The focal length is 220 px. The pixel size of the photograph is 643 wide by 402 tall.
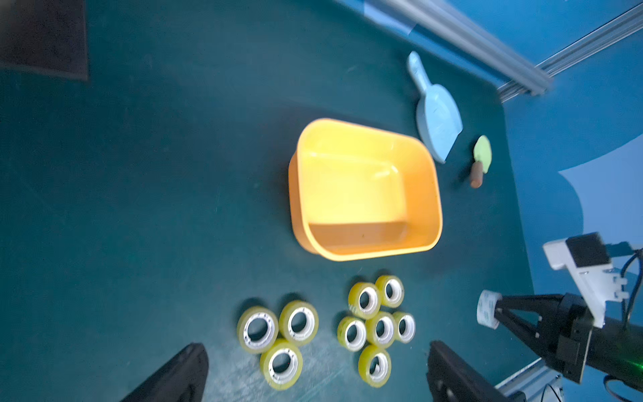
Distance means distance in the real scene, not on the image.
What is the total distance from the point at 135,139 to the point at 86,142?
1.48 inches

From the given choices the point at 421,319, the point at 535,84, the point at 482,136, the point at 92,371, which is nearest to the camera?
the point at 92,371

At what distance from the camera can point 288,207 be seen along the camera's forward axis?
302mm

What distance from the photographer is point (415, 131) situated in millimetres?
444

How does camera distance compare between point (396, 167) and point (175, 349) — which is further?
point (396, 167)

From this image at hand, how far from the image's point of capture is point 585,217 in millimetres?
548

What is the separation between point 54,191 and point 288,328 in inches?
10.19

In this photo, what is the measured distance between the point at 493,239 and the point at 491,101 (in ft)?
1.17

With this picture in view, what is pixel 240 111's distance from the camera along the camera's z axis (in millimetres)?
289

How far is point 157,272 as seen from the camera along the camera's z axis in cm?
22.9

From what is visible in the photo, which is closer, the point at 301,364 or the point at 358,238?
the point at 301,364

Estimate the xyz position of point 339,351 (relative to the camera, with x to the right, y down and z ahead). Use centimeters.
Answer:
(2.9, 17.9, 31.1)

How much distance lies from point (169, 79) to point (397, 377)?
1.610ft

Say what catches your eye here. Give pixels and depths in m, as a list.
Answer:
- storage box [355, 233]: 0.344 m

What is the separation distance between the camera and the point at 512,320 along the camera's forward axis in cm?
30.2

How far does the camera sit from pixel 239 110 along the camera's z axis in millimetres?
288

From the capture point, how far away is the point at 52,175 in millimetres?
203

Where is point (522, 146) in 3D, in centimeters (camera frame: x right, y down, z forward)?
(58.7, -17.9, 64.5)
